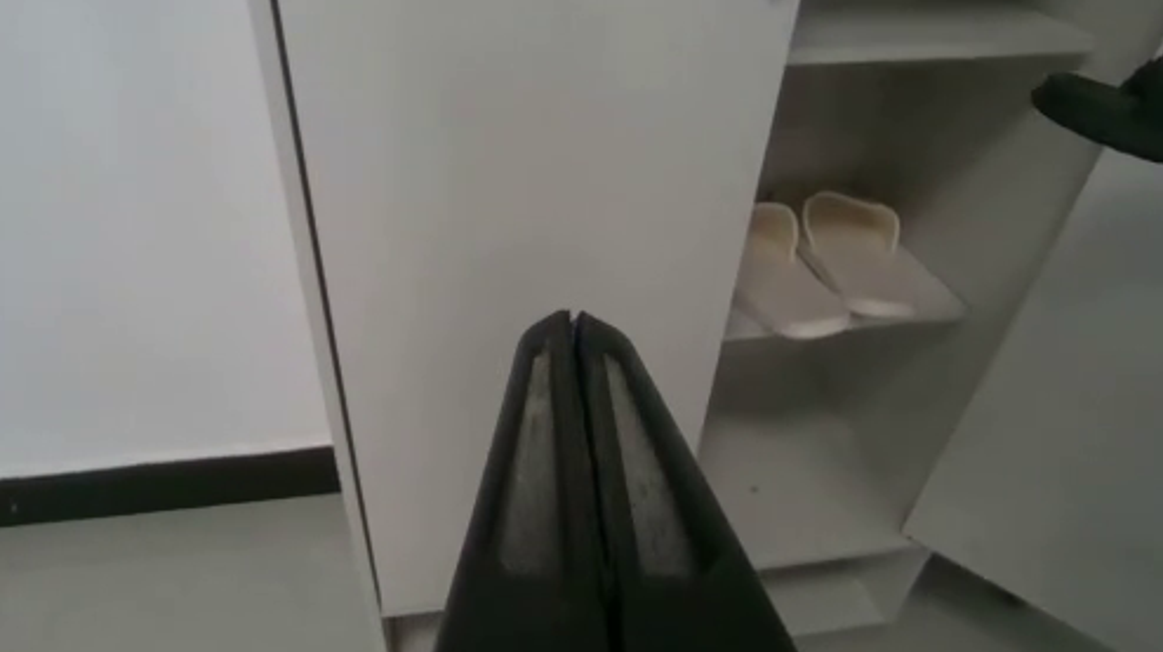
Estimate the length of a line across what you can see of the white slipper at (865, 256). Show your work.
Physical size ~ 11.0 cm
Endpoints: (807, 244), (925, 270)
Size in the image = sqrt((925 - 807)**2 + (270 - 244)**2) = 121 px
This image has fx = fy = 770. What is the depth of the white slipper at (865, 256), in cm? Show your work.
Depth = focal length * physical size / size in the image = 770 * 11.0 / 121 = 70.0 cm
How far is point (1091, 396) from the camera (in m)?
0.577
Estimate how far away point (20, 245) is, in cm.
70.1
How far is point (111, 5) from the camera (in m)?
0.600
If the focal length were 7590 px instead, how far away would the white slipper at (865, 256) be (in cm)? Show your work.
Depth = focal length * physical size / size in the image = 7590 * 11.0 / 121 = 690.0 cm
